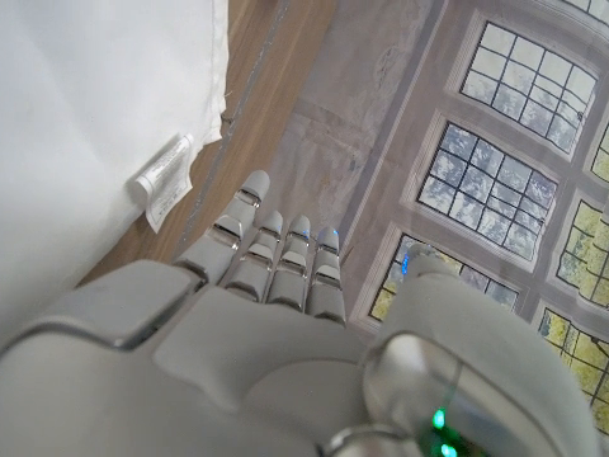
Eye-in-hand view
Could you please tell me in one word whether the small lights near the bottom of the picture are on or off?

On

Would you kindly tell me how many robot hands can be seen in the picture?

One robot hand

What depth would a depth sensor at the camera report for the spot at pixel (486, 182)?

56.1 centimeters.

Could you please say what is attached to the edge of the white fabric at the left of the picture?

A small white label

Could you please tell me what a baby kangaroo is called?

A joey

